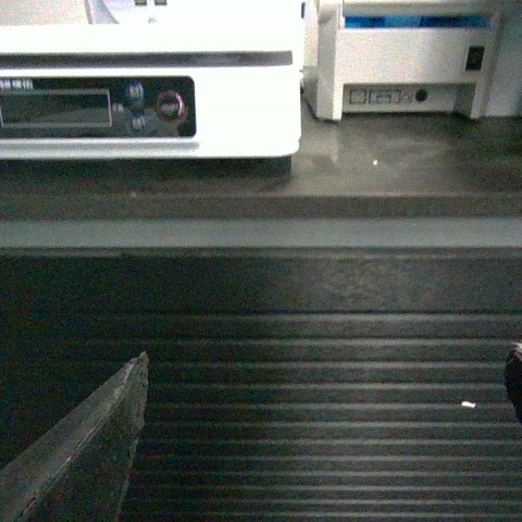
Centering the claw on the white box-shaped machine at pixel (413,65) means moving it eleven centimetres to the right and three centimetres up.
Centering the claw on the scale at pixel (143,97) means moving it nine centimetres to the left and three centimetres up.
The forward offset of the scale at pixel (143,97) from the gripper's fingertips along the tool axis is twenty centimetres.
